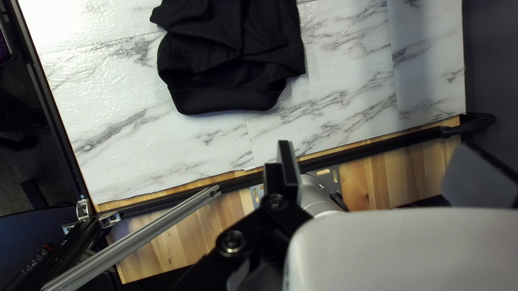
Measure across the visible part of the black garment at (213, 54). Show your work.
True span ≈ 25.1 cm
Endpoints: (157, 58), (303, 50)
Apparent span = √((303 - 157)² + (58 - 50)²) = 146 px
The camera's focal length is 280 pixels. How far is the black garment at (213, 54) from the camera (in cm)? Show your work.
Depth = focal length × true span / apparent span = 280 × 25.1 / 146 = 48.1 cm
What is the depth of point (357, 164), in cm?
59.0
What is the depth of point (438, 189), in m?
0.635
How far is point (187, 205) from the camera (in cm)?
48.0
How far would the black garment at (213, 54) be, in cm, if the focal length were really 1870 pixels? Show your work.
Depth = focal length × true span / apparent span = 1870 × 25.1 / 146 = 321.5 cm
